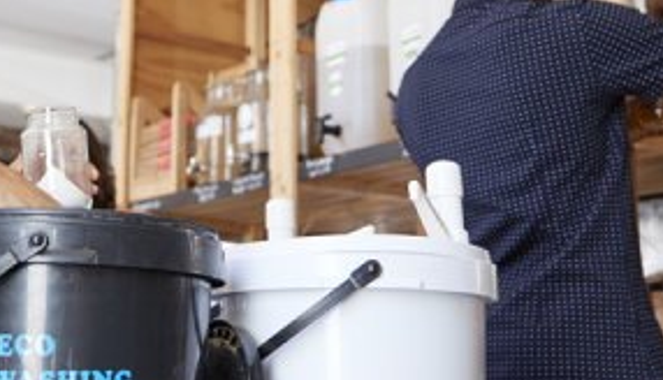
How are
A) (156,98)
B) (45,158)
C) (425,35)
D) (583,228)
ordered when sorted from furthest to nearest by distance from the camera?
(156,98), (425,35), (583,228), (45,158)

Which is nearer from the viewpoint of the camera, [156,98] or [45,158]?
[45,158]

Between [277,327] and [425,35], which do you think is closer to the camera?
[277,327]

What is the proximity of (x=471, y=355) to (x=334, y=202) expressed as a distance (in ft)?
7.86

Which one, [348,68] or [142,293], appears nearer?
[142,293]

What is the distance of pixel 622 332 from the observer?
5.60 feet

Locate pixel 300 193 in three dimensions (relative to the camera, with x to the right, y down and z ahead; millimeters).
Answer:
(-80, 8, 3273)

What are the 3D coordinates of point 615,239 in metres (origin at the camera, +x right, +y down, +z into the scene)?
(0.37, 0.06, 1.77)

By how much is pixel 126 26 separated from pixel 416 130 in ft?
7.36

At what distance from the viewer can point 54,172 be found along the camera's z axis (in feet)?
3.75

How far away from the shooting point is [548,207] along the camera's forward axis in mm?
1753

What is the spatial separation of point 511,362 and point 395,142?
1129mm

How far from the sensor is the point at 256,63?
3.96m

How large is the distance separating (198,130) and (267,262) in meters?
2.57

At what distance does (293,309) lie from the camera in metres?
1.08

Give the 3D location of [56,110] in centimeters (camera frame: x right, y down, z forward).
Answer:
(-27, -8, 124)

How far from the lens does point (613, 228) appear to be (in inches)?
69.7

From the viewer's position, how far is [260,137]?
133 inches

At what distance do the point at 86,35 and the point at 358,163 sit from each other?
23.5ft

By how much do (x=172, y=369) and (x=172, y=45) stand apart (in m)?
3.32

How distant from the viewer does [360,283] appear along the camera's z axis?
41.3 inches

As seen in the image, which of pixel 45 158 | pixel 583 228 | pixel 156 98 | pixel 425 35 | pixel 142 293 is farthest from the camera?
pixel 156 98

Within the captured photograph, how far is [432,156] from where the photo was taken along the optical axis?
1949 millimetres
